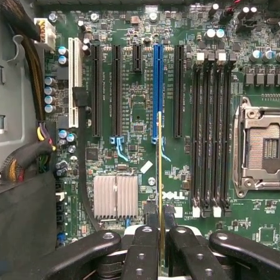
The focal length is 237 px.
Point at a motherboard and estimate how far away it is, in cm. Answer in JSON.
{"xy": [134, 70], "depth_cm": 22.8}
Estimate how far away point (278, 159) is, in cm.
23.9
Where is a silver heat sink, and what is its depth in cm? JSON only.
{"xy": [116, 195], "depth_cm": 24.0}
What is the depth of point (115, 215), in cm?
24.1
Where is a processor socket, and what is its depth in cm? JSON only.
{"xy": [270, 146], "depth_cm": 24.0}
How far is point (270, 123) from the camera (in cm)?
23.6
